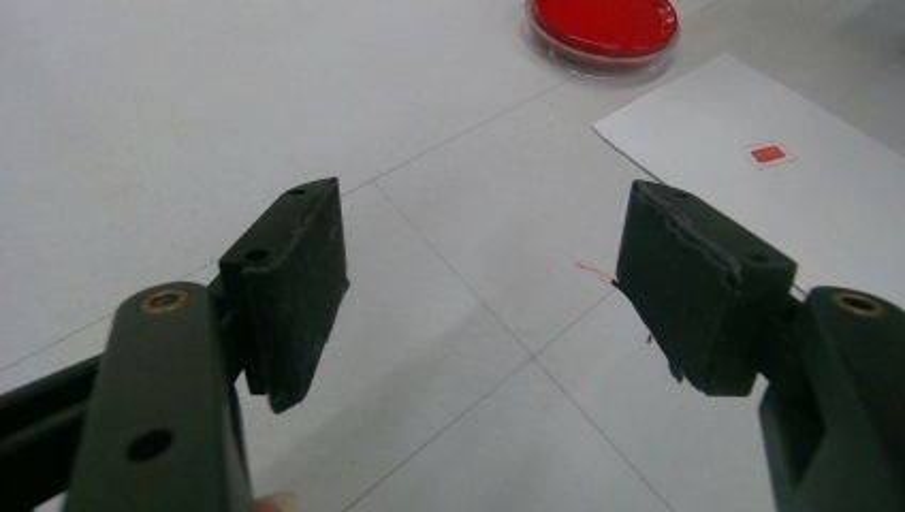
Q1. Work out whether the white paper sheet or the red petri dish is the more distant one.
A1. That's the red petri dish.

